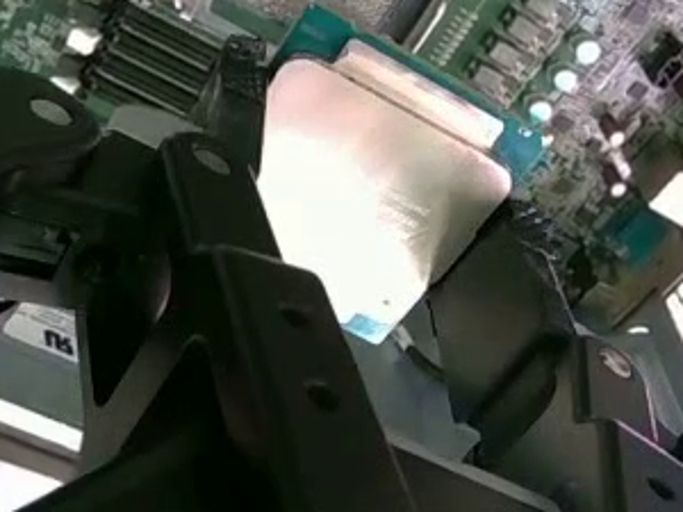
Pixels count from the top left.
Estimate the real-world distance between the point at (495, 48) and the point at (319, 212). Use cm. 17.9 cm
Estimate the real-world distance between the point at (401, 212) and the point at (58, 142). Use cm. 6.8 cm
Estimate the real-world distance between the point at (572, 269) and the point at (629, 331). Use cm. 3.6 cm
